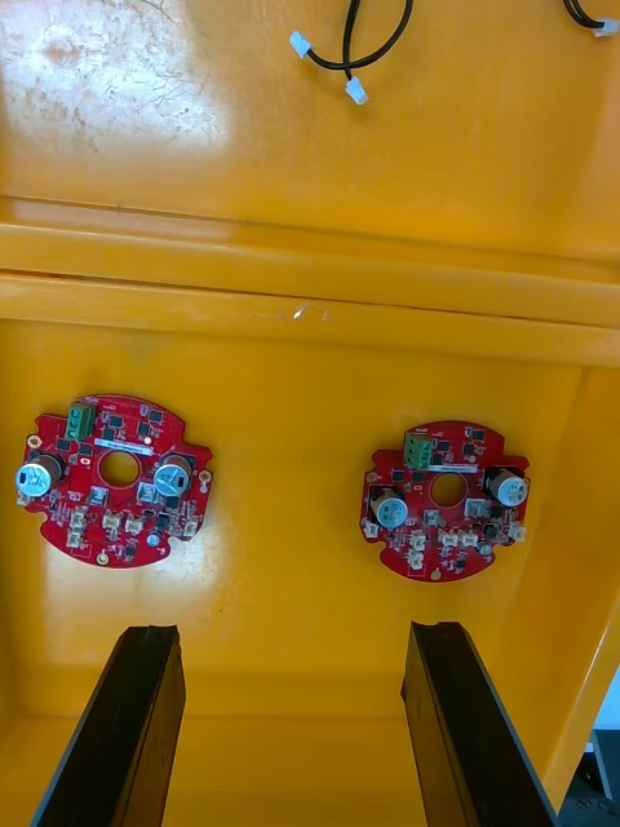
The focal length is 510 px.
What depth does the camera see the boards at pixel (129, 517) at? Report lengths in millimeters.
257 mm
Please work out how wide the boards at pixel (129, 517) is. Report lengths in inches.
3.7 in
